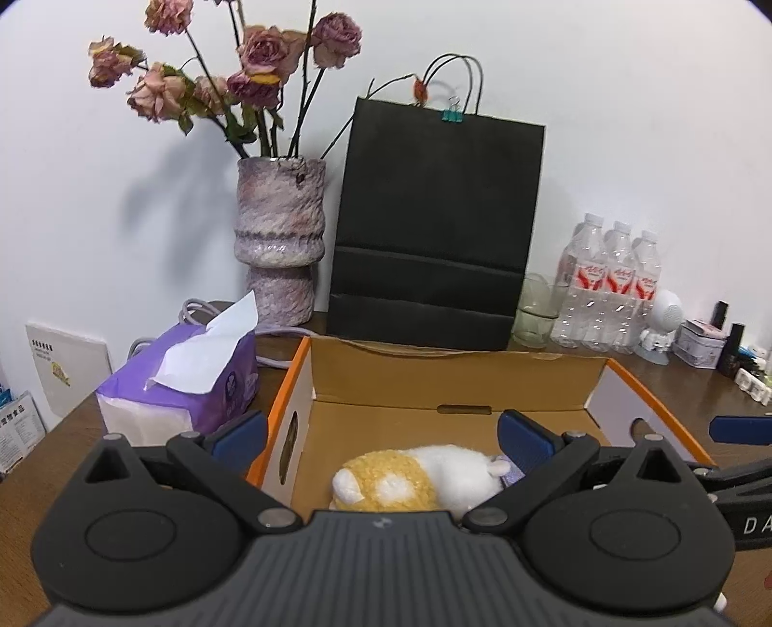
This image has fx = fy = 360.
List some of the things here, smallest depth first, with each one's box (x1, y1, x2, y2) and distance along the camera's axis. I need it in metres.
1. yellow white plush toy: [331, 445, 510, 519], 0.211 m
2. purple tissue pack: [96, 324, 258, 446], 0.213 m
3. dried pink rose: [127, 62, 186, 123], 0.277 m
4. dried pink rose: [237, 26, 306, 84], 0.280 m
5. dried pink rose: [312, 13, 362, 68], 0.300 m
6. dried pink rose: [227, 72, 280, 109], 0.300 m
7. orange cardboard box: [248, 337, 713, 519], 0.354 m
8. dried pink rose: [193, 76, 233, 115], 0.360 m
9. teal binder clip: [441, 96, 464, 123], 0.404 m
10. ceramic flower vase: [234, 157, 325, 326], 0.440 m
11. black paper bag: [327, 99, 544, 350], 0.442 m
12. grey cable: [127, 298, 317, 369], 0.492 m
13. clear plastic bottle: [630, 231, 661, 348], 0.498 m
14. clear plastic bottle: [551, 213, 607, 347], 0.504 m
15. clear plastic bottle: [604, 221, 637, 354], 0.516 m
16. clear drinking glass: [512, 273, 568, 348], 0.547 m

